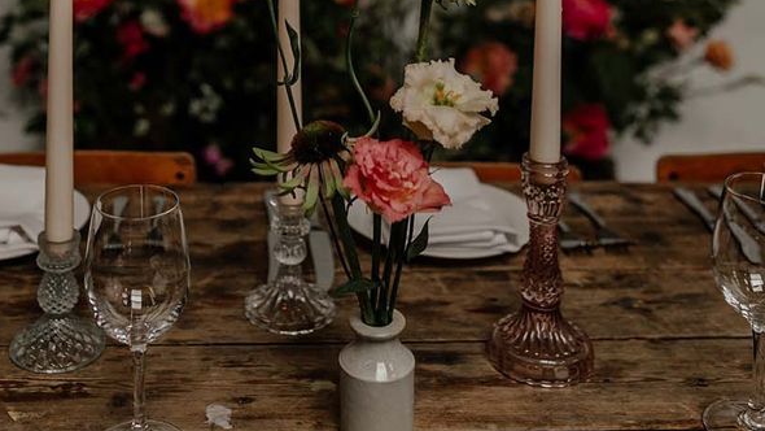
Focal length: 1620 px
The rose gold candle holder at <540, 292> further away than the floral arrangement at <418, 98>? yes
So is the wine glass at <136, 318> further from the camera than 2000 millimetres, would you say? no
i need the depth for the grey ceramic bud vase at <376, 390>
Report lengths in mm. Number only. 1098
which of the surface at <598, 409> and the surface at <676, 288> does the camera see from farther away surface at <676, 288>
